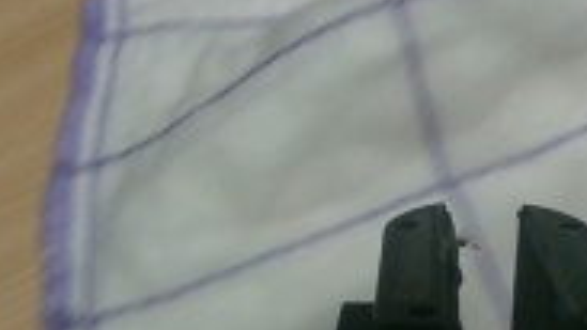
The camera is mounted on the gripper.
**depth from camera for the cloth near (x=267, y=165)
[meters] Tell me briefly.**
In camera coordinates, the cloth near (x=267, y=165) has a depth of 0.18 meters.

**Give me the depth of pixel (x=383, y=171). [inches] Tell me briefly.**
Looking through the camera, pixel (x=383, y=171) is about 7 inches away.

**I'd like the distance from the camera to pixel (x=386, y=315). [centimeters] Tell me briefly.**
Along the camera's viewing axis, pixel (x=386, y=315) is 7 centimeters out.

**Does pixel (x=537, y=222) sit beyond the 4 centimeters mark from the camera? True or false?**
True.

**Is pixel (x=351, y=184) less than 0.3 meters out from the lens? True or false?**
True.

